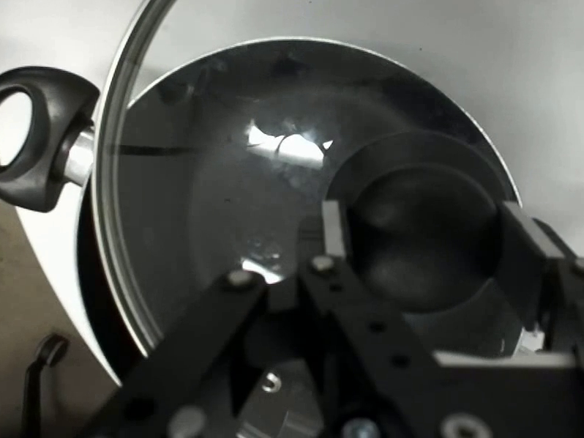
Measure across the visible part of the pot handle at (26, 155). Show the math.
Real span ≈ 8.0 cm
Edges: (22, 208), (35, 66)
Span in pixels = √((35 - 22)² + (208 - 66)²) = 143 px
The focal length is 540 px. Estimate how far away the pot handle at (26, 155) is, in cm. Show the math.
Depth = focal length × real span / span in pixels = 540 × 8.0 / 143 = 30.2 cm
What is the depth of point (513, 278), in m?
0.15
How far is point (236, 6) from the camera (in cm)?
36.7
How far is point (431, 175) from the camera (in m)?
0.16
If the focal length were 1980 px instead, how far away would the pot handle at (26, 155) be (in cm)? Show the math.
Depth = focal length × real span / span in pixels = 1980 × 8.0 / 143 = 110.8 cm
